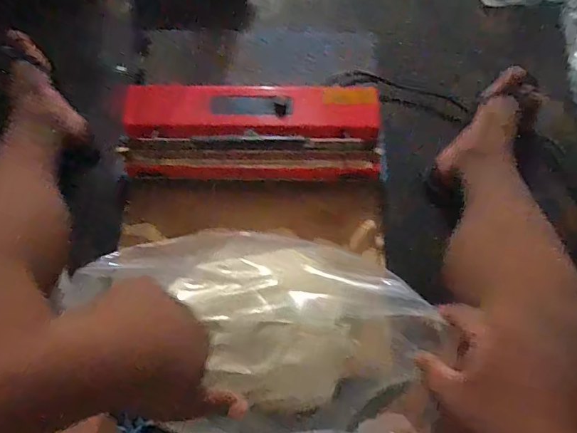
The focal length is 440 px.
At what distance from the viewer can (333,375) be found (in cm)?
55.8

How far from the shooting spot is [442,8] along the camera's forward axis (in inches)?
36.97

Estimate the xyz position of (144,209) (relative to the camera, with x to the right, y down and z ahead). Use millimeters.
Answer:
(-250, -12, 747)

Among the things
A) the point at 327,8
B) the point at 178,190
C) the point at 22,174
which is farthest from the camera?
the point at 327,8

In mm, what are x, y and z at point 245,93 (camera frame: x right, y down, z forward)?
(-76, -212, 754)

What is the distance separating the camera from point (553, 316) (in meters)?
0.438

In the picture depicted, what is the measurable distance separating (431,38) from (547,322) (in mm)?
690

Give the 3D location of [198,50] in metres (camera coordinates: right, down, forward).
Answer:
(-0.209, -0.382, 1.000)

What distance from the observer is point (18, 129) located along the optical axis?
681 mm

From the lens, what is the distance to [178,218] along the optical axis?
76.3cm

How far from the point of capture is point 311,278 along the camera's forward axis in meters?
0.553

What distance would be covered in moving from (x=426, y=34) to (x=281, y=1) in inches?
12.31

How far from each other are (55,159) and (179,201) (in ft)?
0.711

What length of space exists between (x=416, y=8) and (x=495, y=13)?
0.543 feet

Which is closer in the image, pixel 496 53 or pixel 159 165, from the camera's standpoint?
pixel 159 165

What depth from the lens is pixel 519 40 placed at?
92.1 cm

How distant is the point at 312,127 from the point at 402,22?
1.275 feet

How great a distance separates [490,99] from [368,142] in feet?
0.788

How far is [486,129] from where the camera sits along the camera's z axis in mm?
733

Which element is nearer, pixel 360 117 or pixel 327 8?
pixel 360 117

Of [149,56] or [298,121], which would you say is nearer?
[298,121]

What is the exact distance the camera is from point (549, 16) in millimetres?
925

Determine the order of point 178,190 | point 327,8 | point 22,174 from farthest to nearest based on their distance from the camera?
point 327,8, point 178,190, point 22,174
